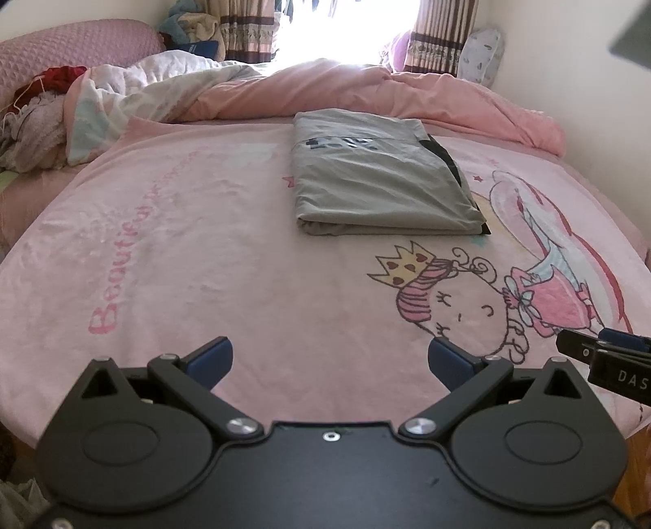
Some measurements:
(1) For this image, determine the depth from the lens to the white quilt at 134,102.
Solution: 0.624 m
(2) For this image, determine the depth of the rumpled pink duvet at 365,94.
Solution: 0.818 m
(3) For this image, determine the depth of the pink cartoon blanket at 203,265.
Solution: 0.327 m
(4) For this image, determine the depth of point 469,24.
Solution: 1.843 m
